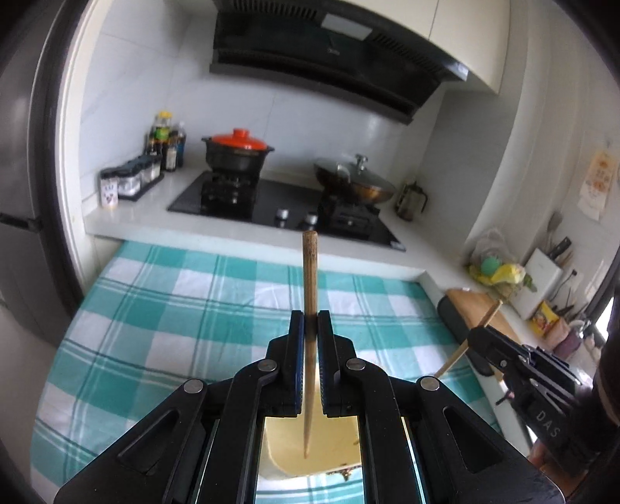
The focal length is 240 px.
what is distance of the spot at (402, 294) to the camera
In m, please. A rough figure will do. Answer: 0.64 meters
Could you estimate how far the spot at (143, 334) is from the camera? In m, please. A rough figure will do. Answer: 0.33 meters
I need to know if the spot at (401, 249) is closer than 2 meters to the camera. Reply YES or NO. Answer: YES
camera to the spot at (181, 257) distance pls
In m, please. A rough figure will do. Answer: 0.51 meters
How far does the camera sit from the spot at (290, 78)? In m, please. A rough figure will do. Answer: 0.74 meters
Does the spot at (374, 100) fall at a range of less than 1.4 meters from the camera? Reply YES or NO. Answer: YES
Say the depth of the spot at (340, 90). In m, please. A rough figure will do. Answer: 0.78 meters
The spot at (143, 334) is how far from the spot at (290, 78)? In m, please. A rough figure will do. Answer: 0.95 meters
